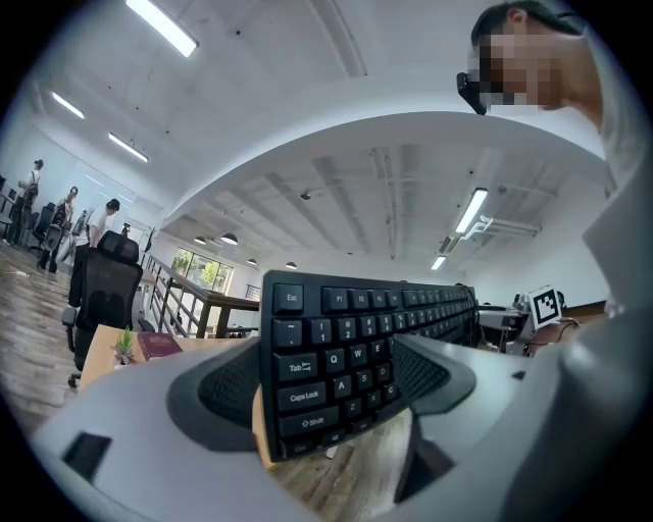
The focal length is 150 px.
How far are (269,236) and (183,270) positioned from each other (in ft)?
13.640

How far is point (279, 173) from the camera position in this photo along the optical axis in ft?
10.751

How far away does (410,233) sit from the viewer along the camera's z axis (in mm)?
3932

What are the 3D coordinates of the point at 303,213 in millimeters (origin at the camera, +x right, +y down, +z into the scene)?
(-678, -1514, 4662)

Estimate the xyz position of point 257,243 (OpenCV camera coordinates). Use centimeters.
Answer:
(-323.5, -89.8, 699.3)

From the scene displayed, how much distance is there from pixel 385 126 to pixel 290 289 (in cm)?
108.5

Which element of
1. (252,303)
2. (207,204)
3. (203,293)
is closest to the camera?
(203,293)

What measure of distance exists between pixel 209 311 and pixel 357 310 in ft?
3.664

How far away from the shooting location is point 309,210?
4514 millimetres

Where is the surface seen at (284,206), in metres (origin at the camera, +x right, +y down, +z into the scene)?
(-1.267, -1.716, 4.512)

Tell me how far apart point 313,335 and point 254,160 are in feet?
5.056

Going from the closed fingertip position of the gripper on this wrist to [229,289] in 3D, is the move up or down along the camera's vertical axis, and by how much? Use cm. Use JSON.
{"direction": "down", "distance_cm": 133.0}

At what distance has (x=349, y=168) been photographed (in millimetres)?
2648

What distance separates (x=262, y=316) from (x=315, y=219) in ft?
16.731

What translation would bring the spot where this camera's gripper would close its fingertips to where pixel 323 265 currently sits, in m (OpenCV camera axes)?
(-0.068, 0.120, 6.966)

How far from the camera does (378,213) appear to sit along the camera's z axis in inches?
144.96

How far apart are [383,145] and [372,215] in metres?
3.169

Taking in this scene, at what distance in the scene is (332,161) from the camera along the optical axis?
257.6cm

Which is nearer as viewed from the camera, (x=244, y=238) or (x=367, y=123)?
(x=367, y=123)

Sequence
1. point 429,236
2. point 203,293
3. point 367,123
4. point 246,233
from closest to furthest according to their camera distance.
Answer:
point 367,123, point 203,293, point 429,236, point 246,233

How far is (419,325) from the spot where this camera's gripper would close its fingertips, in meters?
0.072

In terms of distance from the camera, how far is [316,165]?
8.615 ft

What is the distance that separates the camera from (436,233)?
3.524 metres

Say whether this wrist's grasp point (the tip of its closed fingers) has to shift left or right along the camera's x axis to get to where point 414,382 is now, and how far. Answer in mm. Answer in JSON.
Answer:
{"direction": "right", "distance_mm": 37}

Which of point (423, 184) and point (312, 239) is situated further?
point (312, 239)

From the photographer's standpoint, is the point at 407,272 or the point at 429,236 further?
the point at 407,272

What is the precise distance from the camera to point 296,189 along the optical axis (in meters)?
3.735
